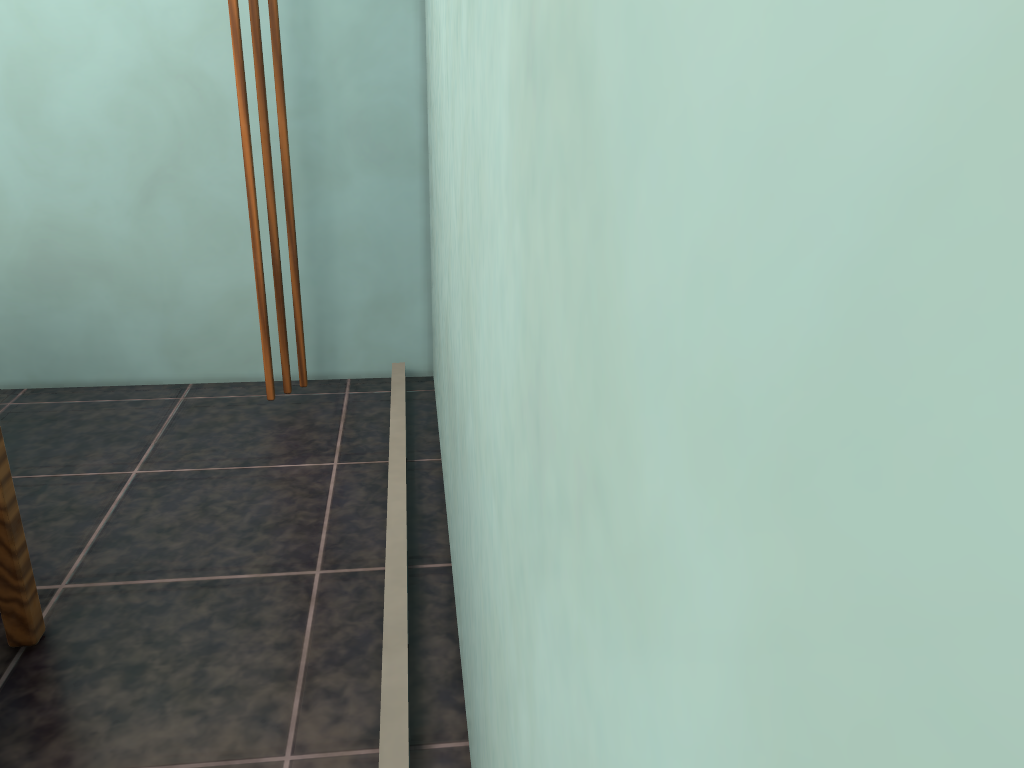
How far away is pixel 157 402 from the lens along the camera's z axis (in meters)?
3.109

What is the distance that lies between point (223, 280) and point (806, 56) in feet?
10.523

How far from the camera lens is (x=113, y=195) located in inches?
118.51

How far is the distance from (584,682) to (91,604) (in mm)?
1871

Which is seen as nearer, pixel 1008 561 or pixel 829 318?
pixel 1008 561

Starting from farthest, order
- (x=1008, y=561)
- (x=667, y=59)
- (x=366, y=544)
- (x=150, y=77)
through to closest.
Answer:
(x=150, y=77) → (x=366, y=544) → (x=667, y=59) → (x=1008, y=561)

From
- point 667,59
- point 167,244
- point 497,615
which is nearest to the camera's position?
point 667,59

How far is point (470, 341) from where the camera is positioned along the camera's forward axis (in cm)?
120.8

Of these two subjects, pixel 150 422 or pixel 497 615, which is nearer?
pixel 497 615

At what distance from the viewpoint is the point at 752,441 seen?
21.2 cm

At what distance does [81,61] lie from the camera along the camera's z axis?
2.847 meters

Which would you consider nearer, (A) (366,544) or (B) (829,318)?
(B) (829,318)

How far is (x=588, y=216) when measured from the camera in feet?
1.295

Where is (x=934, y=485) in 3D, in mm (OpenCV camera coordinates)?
(68, 16, 138)

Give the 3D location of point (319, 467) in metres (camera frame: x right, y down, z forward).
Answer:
(-0.595, 0.258, 2.639)

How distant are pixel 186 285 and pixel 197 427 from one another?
0.582m

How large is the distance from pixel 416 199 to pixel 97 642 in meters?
1.871

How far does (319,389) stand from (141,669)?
1.586m

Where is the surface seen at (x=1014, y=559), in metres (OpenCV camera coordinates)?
(0.071, 0.025, 0.120)

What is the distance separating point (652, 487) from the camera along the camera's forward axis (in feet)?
0.992

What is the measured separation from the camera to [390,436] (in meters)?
2.668

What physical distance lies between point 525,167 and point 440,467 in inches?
82.89

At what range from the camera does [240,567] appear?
2123 mm
